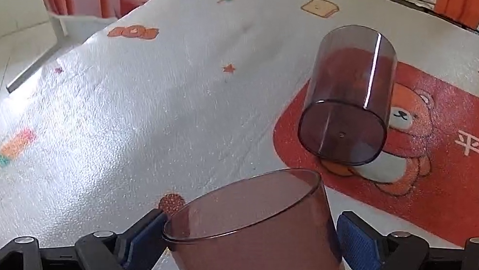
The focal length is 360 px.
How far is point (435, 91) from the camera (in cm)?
32.5
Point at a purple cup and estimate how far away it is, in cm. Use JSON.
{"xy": [347, 102], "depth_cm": 22.6}
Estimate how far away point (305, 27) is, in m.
0.395
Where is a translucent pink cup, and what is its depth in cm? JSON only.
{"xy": [257, 253], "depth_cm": 11.1}
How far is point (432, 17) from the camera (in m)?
0.432
